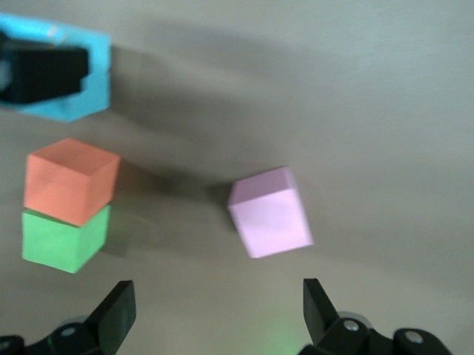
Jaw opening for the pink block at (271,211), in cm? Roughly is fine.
roughly 6 cm
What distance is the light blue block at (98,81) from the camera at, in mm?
roughly 265 mm
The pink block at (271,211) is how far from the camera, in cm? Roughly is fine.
roughly 26 cm
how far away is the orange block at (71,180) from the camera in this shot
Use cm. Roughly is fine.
roughly 26 cm
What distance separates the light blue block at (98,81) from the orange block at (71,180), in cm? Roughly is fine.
roughly 10 cm
